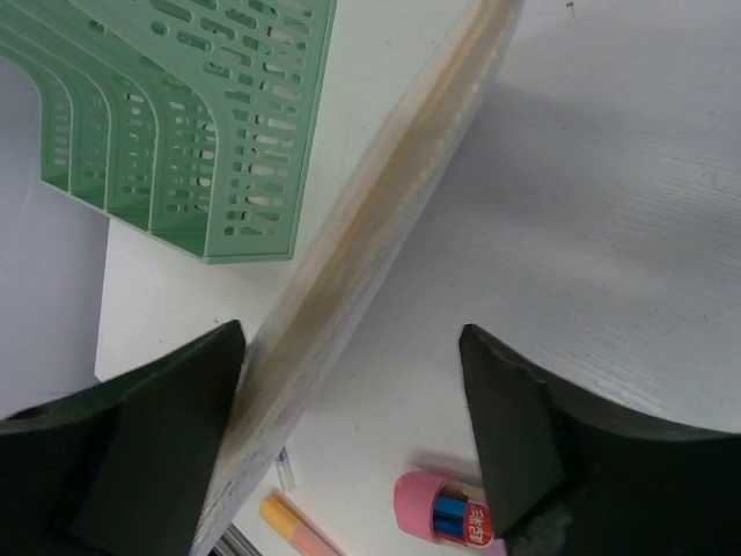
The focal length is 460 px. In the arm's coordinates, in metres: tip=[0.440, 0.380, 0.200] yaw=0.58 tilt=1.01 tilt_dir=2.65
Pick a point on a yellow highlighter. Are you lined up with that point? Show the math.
Yellow highlighter: pixel (279, 516)
Going straight down, the gripper lands at: (351, 335)
Gap right in the image ≈ -0.222 m
Gap up in the image ≈ -0.213 m
Image right, in the arm's axes = (cos(yaw), sin(yaw)) = (cos(0.58), sin(0.58)) = (0.836, 0.548)
Image up, in the arm's axes = (-sin(yaw), cos(yaw)) = (-0.548, 0.836)
Move = gap right × image right + gap up × image up = -0.222 × (0.836, 0.548) + (-0.213) × (-0.548, 0.836) = (-0.069, -0.300) m
Goal = tip + move = (0.440, 0.380) + (-0.069, -0.300) = (0.371, 0.080) m
Distance to move = √((-0.069)² + (-0.300)²) = 0.308 m
Lined up (within 0.02 m)? 0.308 ≥ 0.02, so no
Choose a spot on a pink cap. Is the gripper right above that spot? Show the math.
Pink cap: pixel (418, 489)
Going straight down, the gripper lands at: (351, 335)
Gap right in the image ≈ -0.062 m (measured parallel to the ground, though from here the point appears right of the landing spot)
Gap up in the image ≈ -0.131 m
Image right, in the arm's axes = (cos(yaw), sin(yaw)) = (cos(0.58), sin(0.58)) = (0.836, 0.548)
Image up, in the arm's axes = (-sin(yaw), cos(yaw)) = (-0.548, 0.836)
Move = gap right × image right + gap up × image up = -0.062 × (0.836, 0.548) + (-0.131) × (-0.548, 0.836) = (0.020, -0.143) m
Goal = tip + move = (0.440, 0.380) + (0.020, -0.143) = (0.460, 0.237) m
Distance to move = √(0.020² + (-0.143)²) = 0.144 m
Lined up (within 0.02 m)? 0.144 ≥ 0.02, so no
